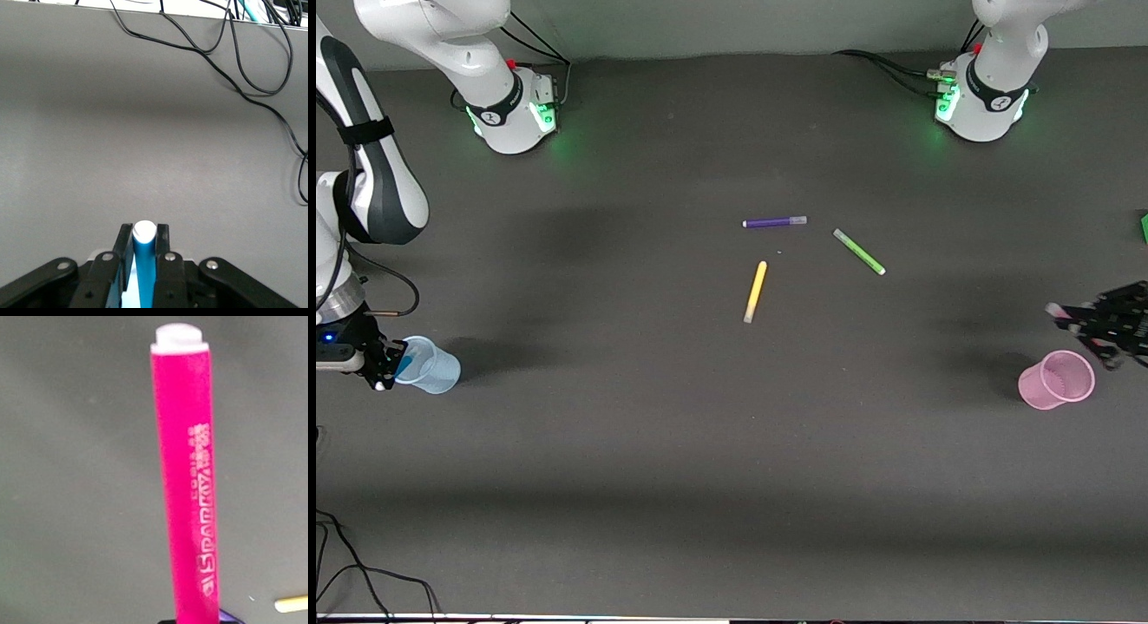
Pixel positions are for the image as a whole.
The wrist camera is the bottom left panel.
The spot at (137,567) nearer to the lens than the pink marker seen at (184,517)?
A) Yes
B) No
B) No
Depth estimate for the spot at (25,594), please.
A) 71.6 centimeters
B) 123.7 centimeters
A) 71.6 centimeters
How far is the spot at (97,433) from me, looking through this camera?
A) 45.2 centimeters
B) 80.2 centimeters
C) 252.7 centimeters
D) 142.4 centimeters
A) 45.2 centimeters
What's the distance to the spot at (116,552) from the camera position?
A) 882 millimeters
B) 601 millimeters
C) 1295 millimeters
B) 601 millimeters
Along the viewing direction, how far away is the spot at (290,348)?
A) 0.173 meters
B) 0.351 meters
B) 0.351 meters
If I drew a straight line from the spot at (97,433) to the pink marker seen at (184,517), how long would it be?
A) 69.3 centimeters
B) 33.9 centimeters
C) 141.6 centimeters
B) 33.9 centimeters
